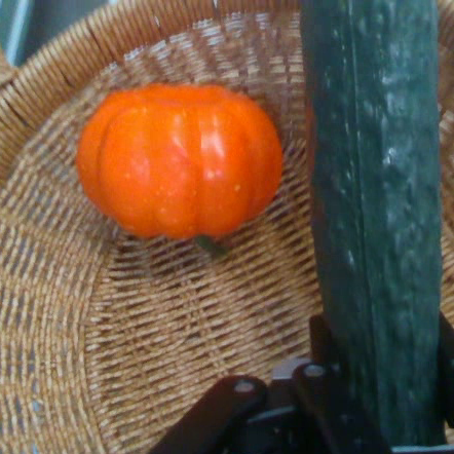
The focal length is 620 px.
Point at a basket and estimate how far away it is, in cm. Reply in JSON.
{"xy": [29, 339], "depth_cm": 28.1}
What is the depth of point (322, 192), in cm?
15.4
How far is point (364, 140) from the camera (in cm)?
14.3
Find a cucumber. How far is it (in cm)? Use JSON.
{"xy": [376, 205], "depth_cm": 14.5}
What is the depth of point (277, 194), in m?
0.285
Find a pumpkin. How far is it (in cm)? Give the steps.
Location: (180, 160)
Endpoints: (76, 159), (282, 163)
Size in the image = sqrt((282 - 76)^2 + (163 - 159)^2) = 206 px
Actual size ≈ 8.1 cm
Depth = focal length * actual size / size in the image = 620 * 8.1 / 206 = 24.4 cm
